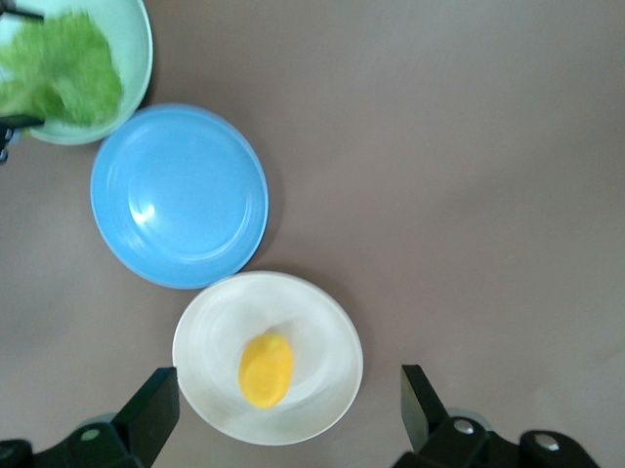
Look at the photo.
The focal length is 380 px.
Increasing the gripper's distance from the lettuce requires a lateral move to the right.
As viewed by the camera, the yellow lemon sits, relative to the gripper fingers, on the left.
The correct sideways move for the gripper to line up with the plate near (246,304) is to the left.
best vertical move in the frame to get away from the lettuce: down
